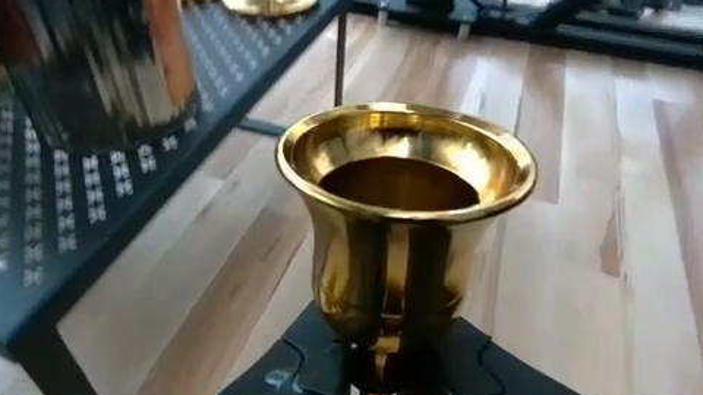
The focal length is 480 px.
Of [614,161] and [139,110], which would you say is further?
[614,161]

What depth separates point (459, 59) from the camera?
62.5 centimetres

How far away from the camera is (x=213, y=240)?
14.03 inches

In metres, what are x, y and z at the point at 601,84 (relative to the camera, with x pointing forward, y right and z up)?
(0.594, 0.299, 0.135)

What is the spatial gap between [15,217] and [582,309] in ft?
1.104

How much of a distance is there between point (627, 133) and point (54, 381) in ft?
1.786

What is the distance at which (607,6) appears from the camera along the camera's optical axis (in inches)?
27.42

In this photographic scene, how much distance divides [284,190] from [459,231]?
34.8cm

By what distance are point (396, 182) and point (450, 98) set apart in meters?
0.476

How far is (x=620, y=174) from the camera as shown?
0.456 metres

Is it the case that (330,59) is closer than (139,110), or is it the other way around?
(139,110)

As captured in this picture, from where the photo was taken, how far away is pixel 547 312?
328 millimetres

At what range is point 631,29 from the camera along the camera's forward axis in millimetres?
663

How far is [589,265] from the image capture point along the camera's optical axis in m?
0.365

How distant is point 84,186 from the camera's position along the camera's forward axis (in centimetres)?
18.6

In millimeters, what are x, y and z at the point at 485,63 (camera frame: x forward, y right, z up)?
(621, 168, 168)

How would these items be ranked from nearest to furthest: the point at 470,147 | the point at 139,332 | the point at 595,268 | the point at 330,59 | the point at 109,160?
the point at 470,147 → the point at 109,160 → the point at 139,332 → the point at 595,268 → the point at 330,59
